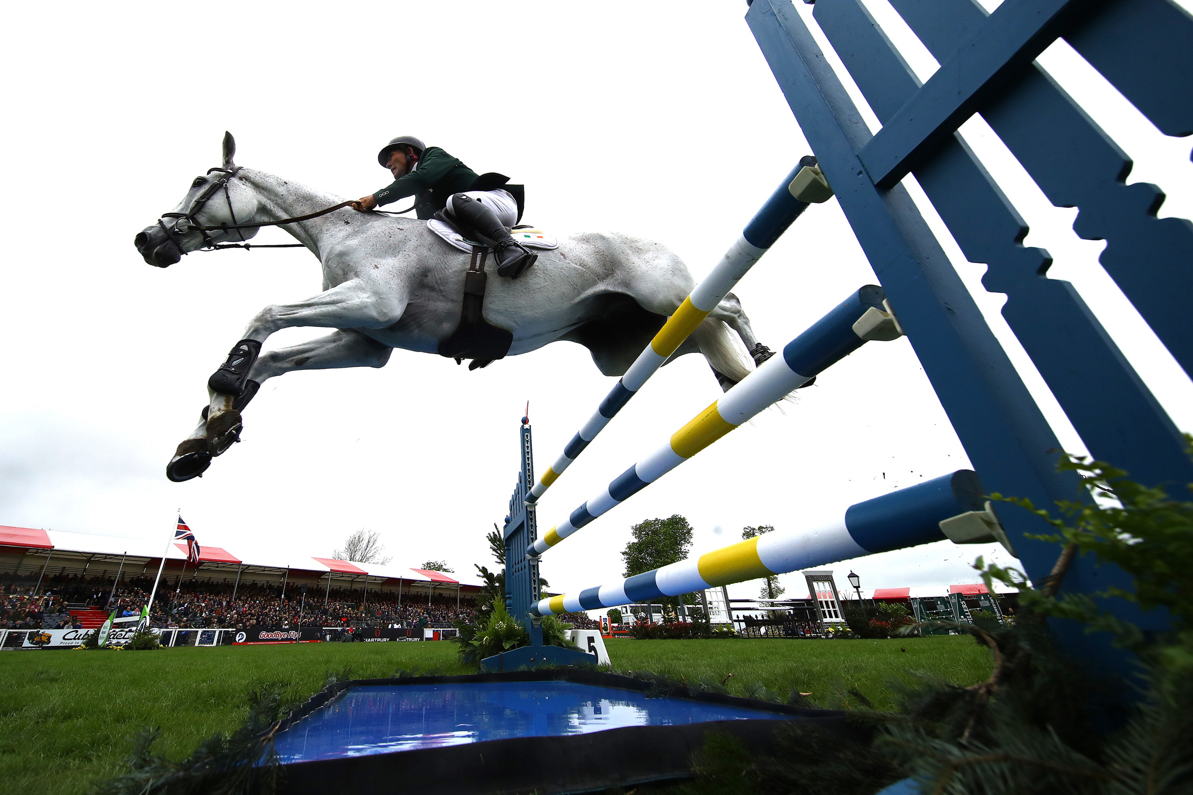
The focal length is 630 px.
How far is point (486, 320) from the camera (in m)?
3.093
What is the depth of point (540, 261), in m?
3.175
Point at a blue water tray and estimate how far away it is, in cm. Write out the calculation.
Pixel: (482, 714)
Endpoints: (278, 736), (793, 717)
Span in the image = √((793 − 278)² + (736 − 717)²) = 515 px
Real span ≈ 205.3 cm
Depth = focal length × real span / span in the image = 630 × 205.3 / 515 = 251.1 cm
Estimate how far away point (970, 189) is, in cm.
151.4
